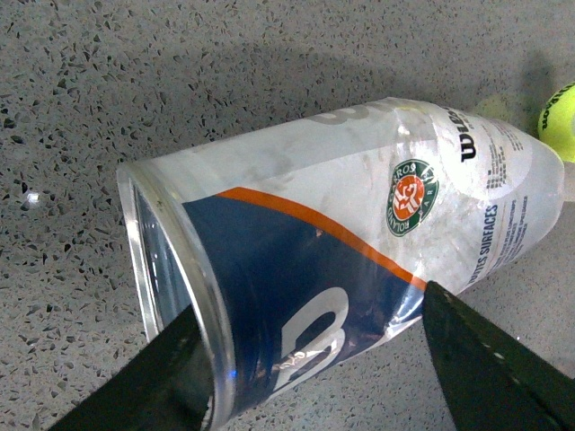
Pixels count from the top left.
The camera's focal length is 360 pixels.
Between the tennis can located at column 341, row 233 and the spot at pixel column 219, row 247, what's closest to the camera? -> The spot at pixel column 219, row 247
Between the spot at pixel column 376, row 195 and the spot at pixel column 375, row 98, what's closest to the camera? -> The spot at pixel column 376, row 195
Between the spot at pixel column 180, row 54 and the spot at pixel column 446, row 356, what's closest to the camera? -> The spot at pixel column 446, row 356
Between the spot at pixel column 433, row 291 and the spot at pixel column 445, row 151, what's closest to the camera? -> The spot at pixel column 433, row 291
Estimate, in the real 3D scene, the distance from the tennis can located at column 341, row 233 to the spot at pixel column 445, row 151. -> Roughly 5.6 centimeters
